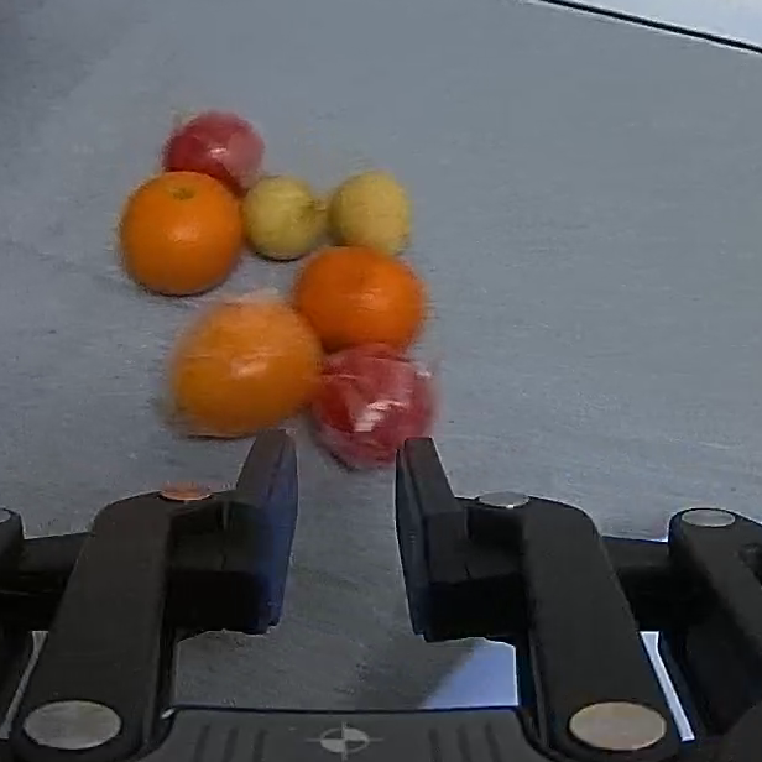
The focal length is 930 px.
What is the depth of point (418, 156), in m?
0.328
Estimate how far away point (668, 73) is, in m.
0.363
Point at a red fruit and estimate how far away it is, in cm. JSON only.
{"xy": [220, 145], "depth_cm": 29.7}
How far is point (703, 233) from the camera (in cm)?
30.3
